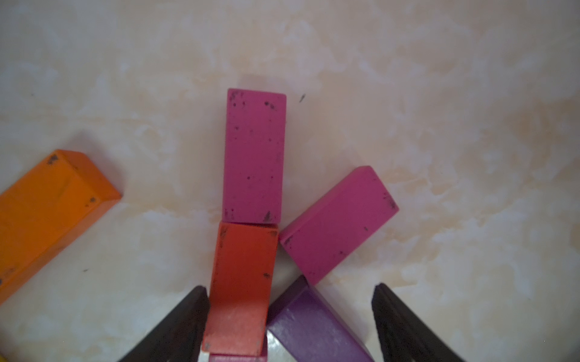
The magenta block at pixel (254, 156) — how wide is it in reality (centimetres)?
2.9 centimetres

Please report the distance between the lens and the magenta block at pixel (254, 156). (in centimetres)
10.0 centimetres

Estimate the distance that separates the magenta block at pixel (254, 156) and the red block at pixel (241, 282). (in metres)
0.059 metres

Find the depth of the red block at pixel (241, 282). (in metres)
0.102 metres

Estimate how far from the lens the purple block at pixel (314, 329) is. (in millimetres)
106 millimetres

